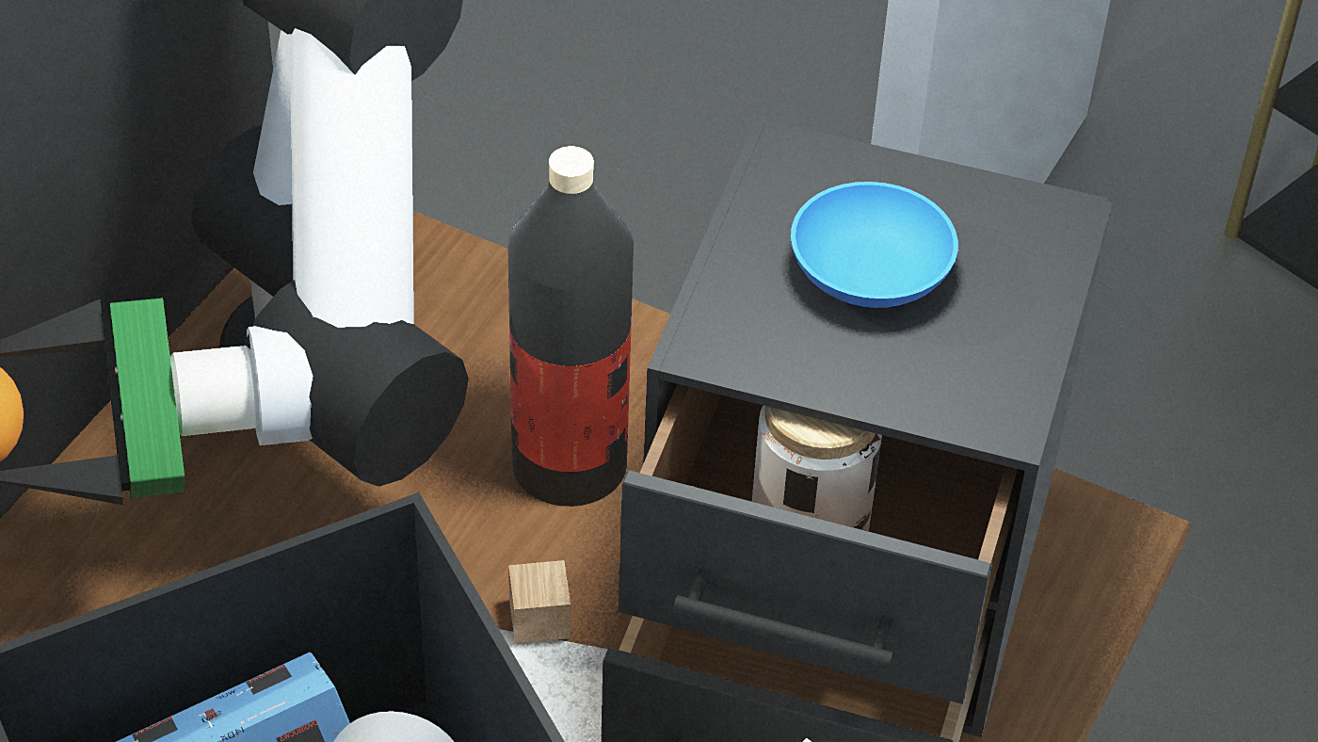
What distance separates the bottle near (x=570, y=338) from the camera? I need it in feet. Use a full sentence.
The picture puts the bottle near (x=570, y=338) at a depth of 5.9 feet.
Am I right that the bowl near (x=874, y=244) is closer to the camera than point (x=1084, y=402), or not? Reply YES or NO.
YES
How far away from the viewer does the cube near (x=539, y=602) sit? I need it in feet. Use a full sentence.
Along the camera's viewing axis, the cube near (x=539, y=602) is 5.9 feet out.
Report the depth difference of point (x=874, y=66) with respect to point (x=955, y=536). I need it in feet. Use a full sentence.
Depth-wise, point (x=874, y=66) exceeds point (x=955, y=536) by 5.1 feet.
